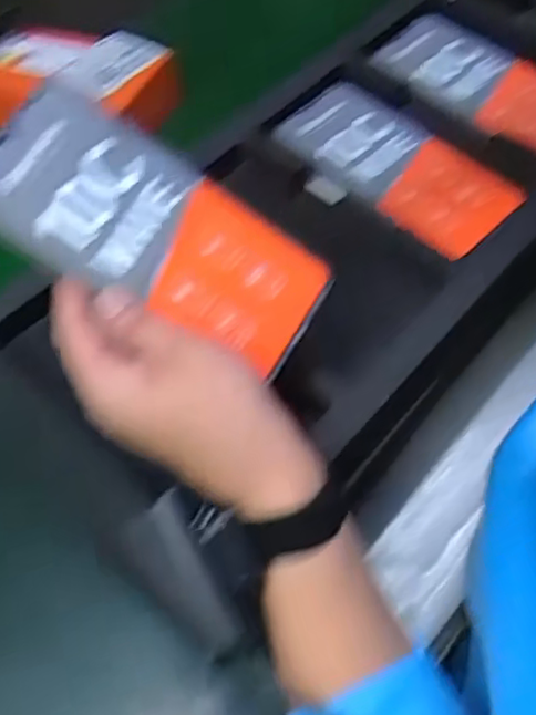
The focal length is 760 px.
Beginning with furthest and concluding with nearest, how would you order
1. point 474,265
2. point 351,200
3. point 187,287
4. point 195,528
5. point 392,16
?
point 392,16
point 351,200
point 474,265
point 187,287
point 195,528

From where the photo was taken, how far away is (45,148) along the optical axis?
13.96 inches

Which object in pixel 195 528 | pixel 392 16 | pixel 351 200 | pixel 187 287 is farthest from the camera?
pixel 392 16

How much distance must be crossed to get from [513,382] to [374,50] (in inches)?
10.65

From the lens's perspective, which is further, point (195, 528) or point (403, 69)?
point (403, 69)

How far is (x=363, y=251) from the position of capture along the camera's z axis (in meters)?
0.49

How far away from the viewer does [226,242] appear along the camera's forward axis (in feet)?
1.23

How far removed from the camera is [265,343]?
0.38 metres

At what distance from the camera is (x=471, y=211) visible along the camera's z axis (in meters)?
0.49

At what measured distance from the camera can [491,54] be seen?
56.6cm

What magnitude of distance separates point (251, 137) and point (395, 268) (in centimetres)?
14.0

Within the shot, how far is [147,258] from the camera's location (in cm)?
36.7

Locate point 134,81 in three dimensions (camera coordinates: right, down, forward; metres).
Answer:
(-0.119, -0.246, 0.669)

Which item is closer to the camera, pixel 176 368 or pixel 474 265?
pixel 176 368

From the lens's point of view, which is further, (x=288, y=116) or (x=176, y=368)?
(x=288, y=116)

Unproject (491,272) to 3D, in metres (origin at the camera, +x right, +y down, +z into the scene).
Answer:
(0.134, -0.051, 0.451)

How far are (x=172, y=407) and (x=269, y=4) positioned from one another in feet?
2.46

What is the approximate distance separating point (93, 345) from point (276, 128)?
0.831 ft

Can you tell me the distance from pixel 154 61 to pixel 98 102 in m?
0.07

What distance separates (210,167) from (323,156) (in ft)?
0.26

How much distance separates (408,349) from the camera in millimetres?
431

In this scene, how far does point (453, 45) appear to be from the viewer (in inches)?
22.33

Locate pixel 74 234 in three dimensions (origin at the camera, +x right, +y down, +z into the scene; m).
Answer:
(-0.092, -0.059, 0.360)
